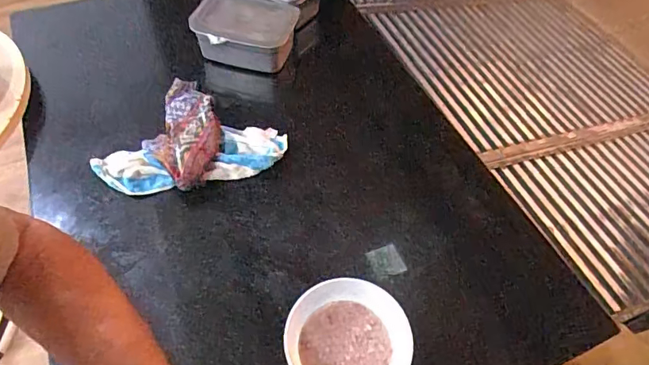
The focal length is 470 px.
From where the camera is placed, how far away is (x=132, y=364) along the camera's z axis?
322mm

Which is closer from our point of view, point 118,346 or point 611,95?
point 118,346

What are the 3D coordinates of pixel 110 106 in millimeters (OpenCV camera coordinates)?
(-493, -175, 1080)

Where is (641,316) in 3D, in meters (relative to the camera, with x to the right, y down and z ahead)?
(0.958, 0.407, 1.415)

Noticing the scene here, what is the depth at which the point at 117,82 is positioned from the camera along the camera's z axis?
109.7 centimetres

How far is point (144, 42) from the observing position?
3.551 ft

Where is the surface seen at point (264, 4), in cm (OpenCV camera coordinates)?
(-13.1, -39.0, 102.5)

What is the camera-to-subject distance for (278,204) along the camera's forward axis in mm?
829

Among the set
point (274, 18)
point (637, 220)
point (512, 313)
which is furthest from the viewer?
point (637, 220)

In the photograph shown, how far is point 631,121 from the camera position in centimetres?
212.9

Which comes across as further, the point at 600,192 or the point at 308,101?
the point at 600,192

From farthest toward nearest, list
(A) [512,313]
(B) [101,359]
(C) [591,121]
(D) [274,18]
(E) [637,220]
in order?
(C) [591,121]
(E) [637,220]
(D) [274,18]
(A) [512,313]
(B) [101,359]

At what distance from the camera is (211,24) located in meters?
0.959

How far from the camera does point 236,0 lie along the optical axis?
1036 mm

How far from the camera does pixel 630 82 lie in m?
2.399

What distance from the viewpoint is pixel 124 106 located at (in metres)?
1.076

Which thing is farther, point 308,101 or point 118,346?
point 308,101

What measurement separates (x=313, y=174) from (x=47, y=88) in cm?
69.1

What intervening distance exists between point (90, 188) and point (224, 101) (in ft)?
1.250

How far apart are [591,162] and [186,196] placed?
171.0cm

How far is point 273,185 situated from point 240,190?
60 mm

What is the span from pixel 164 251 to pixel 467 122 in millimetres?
1634

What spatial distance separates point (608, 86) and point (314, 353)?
2.444 metres
